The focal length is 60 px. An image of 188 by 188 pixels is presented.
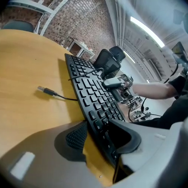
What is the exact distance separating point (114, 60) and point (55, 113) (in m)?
1.15

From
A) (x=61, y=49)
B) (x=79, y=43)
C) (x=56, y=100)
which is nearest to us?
(x=56, y=100)

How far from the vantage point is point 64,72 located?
15.6 centimetres

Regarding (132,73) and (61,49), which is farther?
(132,73)

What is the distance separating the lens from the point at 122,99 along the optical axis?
22.8 centimetres

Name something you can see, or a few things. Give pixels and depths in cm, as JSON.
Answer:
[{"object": "keys", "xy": [87, 85], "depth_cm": 14.2}]

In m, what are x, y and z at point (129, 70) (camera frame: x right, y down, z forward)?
(3.311, -2.272, 4.466)

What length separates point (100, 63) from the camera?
39.74 inches

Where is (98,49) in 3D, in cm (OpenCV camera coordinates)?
(23.7, -261.7, 272.0)

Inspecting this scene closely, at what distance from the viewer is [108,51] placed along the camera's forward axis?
0.82 metres

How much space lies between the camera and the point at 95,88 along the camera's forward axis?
0.15 metres

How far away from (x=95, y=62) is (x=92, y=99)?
112.7cm

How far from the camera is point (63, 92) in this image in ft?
0.38

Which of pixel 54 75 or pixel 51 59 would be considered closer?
pixel 54 75

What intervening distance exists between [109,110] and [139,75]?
622.2 cm

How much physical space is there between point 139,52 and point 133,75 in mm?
2414

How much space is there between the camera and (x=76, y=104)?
0.12 metres

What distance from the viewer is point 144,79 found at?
13.574 ft
